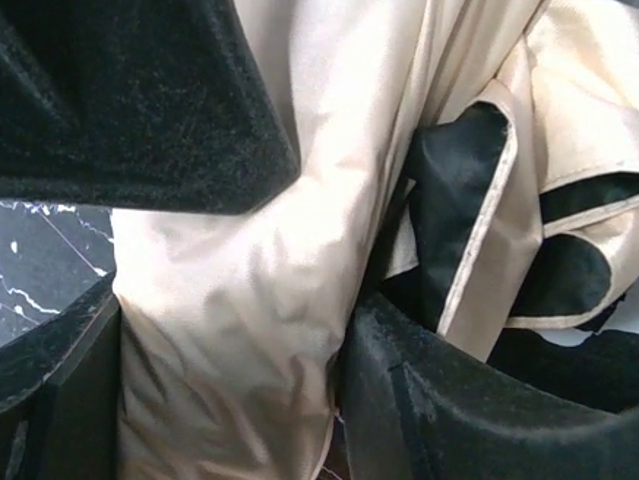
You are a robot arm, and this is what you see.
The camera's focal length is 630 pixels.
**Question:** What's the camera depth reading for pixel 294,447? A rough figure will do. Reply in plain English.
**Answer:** Looks like 12 cm.

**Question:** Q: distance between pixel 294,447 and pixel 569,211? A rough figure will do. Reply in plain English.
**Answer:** About 6 cm, straight-line.

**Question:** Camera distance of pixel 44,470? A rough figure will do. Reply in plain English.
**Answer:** I'd say 7 cm.

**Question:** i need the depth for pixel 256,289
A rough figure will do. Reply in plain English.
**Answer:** About 10 cm.

